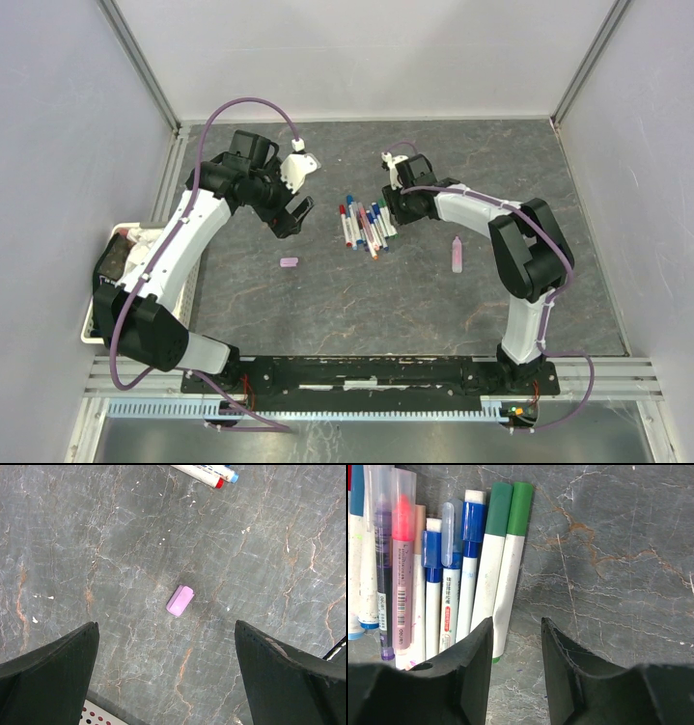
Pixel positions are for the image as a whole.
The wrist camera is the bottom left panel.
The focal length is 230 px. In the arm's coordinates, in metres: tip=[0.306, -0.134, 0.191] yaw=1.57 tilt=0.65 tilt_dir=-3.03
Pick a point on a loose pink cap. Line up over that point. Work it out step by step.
Loose pink cap: at (180, 601)
Spot straight below the gripper: (177, 578)
Gap right in the image ≈ 0.004 m
Gap up in the image ≈ -0.028 m
Image right, in the arm's axes = (cos(yaw), sin(yaw)) = (cos(1.57), sin(1.57)) = (0.001, 1.000)
Image up, in the arm's axes = (-sin(yaw), cos(yaw)) = (-1.000, 0.001)
Move = gap right × image right + gap up × image up = 0.004 × (0.001, 1.000) + (-0.028) × (-1.000, 0.001) = (0.028, 0.004) m
Goal = tip + move = (0.306, -0.134) + (0.028, 0.004) = (0.334, -0.130) m
Length of the move = √(0.028² + 0.004²) = 0.028 m
Already lined up (within 0.02 m)? 0.028 ≥ 0.02, so no
